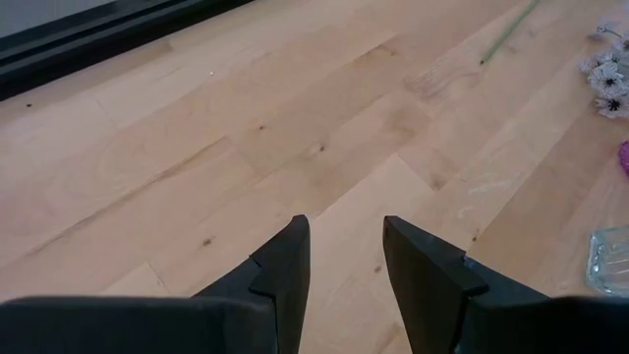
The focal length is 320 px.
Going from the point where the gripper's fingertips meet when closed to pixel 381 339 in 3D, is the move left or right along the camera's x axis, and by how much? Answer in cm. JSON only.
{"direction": "right", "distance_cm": 3.3}

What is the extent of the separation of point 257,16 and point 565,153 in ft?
1.109

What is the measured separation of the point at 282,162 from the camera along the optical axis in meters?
0.255

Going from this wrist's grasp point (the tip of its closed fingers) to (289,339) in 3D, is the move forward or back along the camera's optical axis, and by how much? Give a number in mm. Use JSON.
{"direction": "back", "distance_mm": 37}

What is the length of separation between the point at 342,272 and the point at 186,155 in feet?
0.479

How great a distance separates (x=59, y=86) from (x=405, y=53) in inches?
12.38

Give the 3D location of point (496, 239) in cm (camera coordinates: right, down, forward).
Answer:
(14.7, 4.8, 25.9)

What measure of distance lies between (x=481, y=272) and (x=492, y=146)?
0.905 feet

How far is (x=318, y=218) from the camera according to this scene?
0.788 feet

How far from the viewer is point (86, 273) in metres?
0.198

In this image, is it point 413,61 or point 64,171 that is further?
point 413,61

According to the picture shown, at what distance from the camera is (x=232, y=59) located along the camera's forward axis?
29.0 cm

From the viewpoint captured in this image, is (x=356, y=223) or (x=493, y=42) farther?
(x=493, y=42)

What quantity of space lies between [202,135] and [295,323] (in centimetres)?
20.6

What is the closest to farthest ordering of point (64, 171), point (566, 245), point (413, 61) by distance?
point (64, 171)
point (566, 245)
point (413, 61)

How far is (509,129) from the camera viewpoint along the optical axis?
0.316 m

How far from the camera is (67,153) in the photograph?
0.227 metres

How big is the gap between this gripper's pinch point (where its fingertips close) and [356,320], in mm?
130

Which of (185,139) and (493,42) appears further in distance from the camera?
(493,42)

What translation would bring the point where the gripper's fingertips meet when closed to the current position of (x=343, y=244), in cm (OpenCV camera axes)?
(0.9, 2.8, 12.6)

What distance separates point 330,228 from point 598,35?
1.521 feet

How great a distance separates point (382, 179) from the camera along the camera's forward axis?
265 mm

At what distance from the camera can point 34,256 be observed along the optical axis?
0.644 feet

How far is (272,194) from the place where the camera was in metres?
0.242

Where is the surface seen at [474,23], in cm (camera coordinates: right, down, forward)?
(18.9, -18.9, 37.9)

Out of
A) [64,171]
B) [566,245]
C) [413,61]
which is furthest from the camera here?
[413,61]

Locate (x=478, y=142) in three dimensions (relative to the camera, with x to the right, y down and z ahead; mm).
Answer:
(153, -36, 301)
